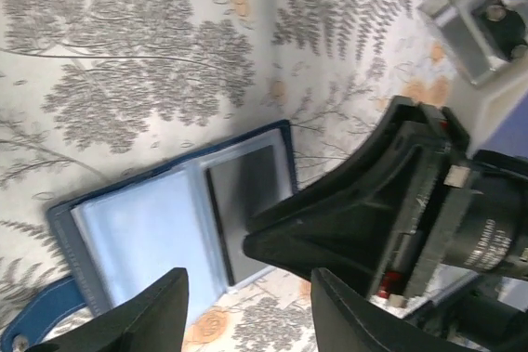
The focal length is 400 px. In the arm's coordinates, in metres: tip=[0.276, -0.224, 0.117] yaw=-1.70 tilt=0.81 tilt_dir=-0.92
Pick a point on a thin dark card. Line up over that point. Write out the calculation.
Thin dark card: pixel (242, 179)
Where the gripper would land: (148, 207)
Error right in the image ≈ 0.062 m
Error up in the image ≈ 0.007 m
Image right, in the arm's axes = (cos(yaw), sin(yaw)) = (cos(-1.70), sin(-1.70)) = (-0.129, -0.992)
Image up, in the arm's axes = (-sin(yaw), cos(yaw)) = (0.992, -0.129)
Move = error right × image right + error up × image up = 0.062 × (-0.129, -0.992) + 0.007 × (0.992, -0.129) = (-0.001, -0.062) m
Target = tip + move = (0.276, -0.224) + (-0.001, -0.062) = (0.275, -0.286) m
Length of the move = √((-0.001)² + (-0.062)²) = 0.062 m
Lined up before the move (within 0.02 m)? 0.062 ≥ 0.02, so no
